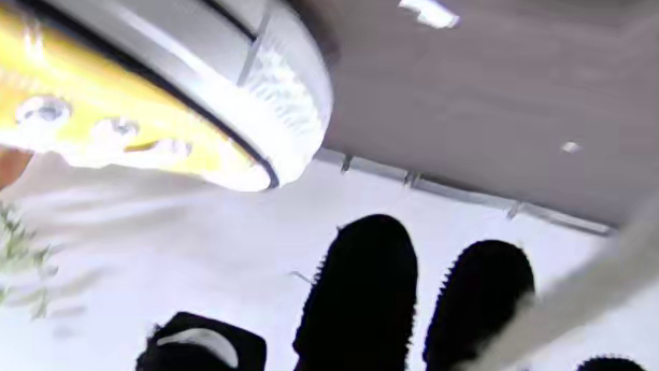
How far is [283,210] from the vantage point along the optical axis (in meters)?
0.450

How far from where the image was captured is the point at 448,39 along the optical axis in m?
0.143

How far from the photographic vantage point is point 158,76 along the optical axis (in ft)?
0.377

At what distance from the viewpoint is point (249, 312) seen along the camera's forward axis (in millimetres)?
432

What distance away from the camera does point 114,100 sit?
116 mm

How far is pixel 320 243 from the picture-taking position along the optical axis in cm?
43.9

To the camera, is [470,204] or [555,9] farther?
[470,204]

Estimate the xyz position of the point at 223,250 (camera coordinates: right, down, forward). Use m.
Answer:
(-0.083, 0.050, 0.446)

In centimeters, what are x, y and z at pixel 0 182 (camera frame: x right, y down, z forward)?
(-27.7, -0.4, 46.8)

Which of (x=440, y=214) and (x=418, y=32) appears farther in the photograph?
(x=440, y=214)

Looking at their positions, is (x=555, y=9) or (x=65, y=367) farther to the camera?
(x=65, y=367)

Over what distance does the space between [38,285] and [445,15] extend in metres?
0.426

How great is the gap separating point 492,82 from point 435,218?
27.3 centimetres

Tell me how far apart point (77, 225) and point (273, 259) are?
0.164 metres

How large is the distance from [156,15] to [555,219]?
363 millimetres

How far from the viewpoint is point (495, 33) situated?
132 mm

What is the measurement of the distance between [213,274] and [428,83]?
298 millimetres

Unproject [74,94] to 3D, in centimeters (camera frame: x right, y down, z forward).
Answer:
(-4.9, -1.7, 11.1)

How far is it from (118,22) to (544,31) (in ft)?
0.263

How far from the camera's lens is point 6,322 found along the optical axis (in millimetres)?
442

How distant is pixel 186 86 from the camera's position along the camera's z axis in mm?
121
